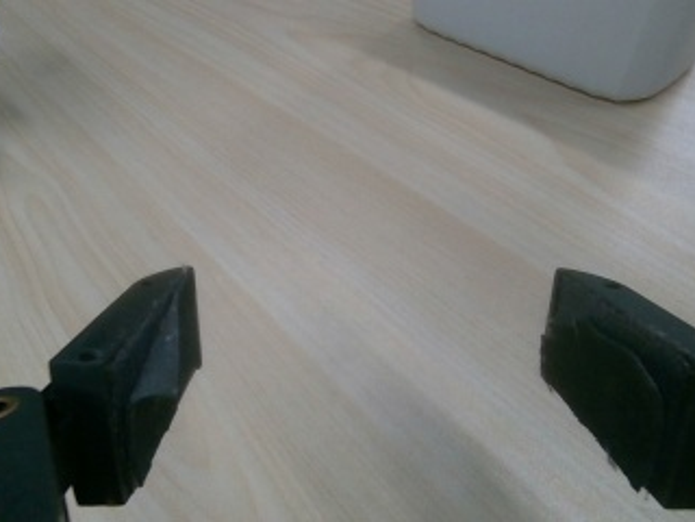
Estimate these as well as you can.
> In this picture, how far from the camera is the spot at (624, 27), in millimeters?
approx. 191 millimeters
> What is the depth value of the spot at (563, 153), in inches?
approx. 8.1 inches
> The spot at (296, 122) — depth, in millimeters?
approx. 237 millimeters
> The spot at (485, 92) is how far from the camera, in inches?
approx. 9.2 inches
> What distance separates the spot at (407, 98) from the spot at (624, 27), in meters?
approx. 0.093 meters
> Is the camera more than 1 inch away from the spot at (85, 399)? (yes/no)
yes
